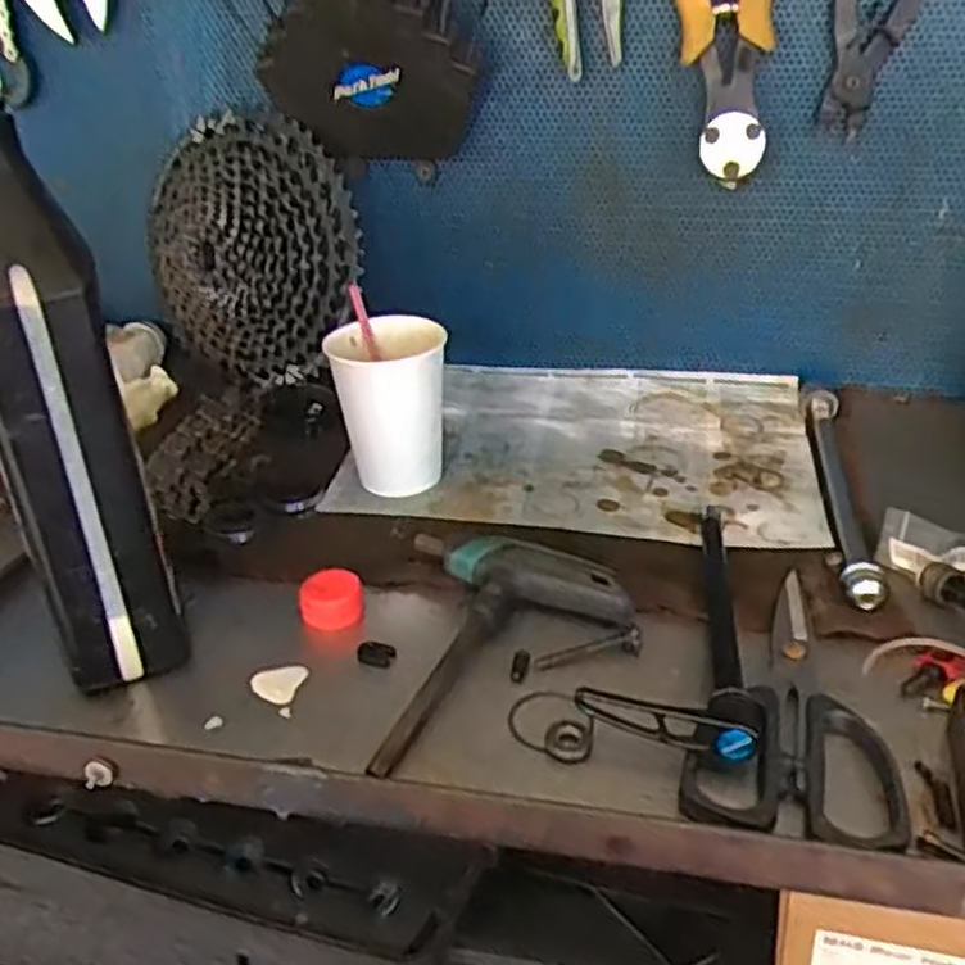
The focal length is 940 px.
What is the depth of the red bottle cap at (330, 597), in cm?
47.1
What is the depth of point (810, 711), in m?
0.404
